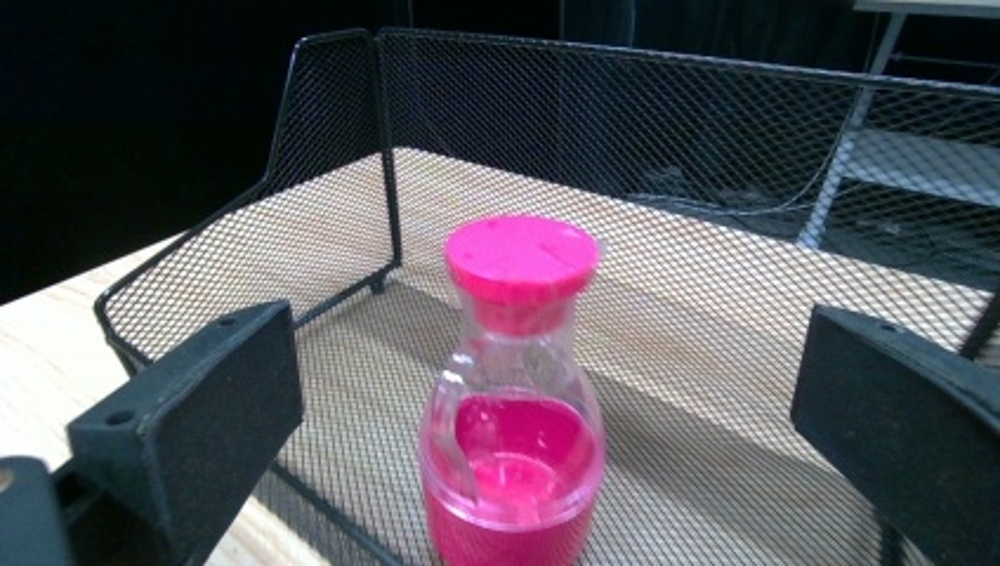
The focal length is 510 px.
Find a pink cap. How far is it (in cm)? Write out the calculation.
Position in the image: (522, 258)
Edge pixels: (451, 275), (593, 275)
Size in the image = 593 - 451 = 142 px
True size ≈ 3.6 cm
Distance = focal length · true size / size in the image = 510 · 3.6 / 142 = 12.9 cm
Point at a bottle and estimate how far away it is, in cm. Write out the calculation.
Position in the image: (512, 430)
Edge pixels: (435, 391), (590, 391)
Size in the image = 590 - 435 = 155 px
True size ≈ 4.8 cm
Distance = focal length · true size / size in the image = 510 · 4.8 / 155 = 15.8 cm
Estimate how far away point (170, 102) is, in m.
0.961
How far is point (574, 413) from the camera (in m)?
0.153
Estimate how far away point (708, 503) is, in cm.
21.3
